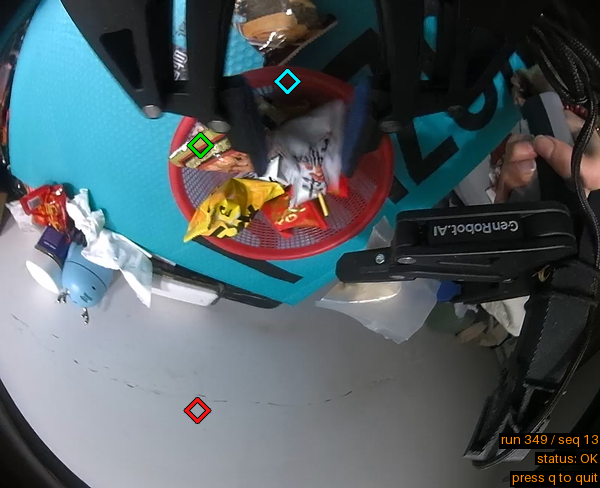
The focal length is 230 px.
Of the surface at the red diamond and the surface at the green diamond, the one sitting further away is the surface at the red diamond.
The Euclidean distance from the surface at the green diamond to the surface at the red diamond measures 37.0 centimetres.
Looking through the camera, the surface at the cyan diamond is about 11.8 centimetres away.
